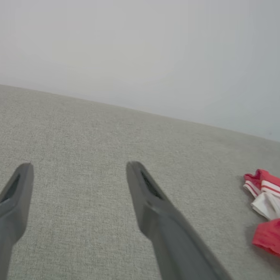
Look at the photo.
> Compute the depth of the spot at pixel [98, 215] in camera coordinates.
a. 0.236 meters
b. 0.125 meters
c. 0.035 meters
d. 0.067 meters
a. 0.236 meters
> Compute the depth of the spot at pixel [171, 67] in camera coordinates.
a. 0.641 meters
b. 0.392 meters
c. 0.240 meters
a. 0.641 meters
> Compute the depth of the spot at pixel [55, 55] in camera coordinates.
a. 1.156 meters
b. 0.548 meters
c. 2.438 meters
b. 0.548 meters
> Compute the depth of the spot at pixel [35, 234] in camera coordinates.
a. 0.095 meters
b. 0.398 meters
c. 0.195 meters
c. 0.195 meters
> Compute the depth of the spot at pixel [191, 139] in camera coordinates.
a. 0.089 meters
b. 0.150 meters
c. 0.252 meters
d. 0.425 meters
d. 0.425 meters
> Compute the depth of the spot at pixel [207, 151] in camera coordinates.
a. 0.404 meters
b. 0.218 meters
a. 0.404 meters
